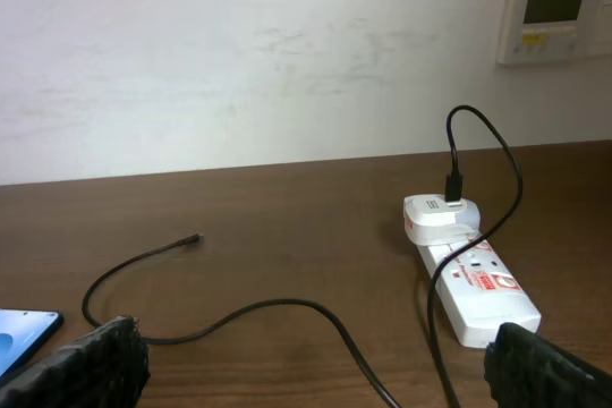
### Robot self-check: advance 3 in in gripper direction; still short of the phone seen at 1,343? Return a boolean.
true

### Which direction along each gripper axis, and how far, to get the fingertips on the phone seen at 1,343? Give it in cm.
left by 26.8 cm, then down by 16.3 cm, then forward by 15.5 cm

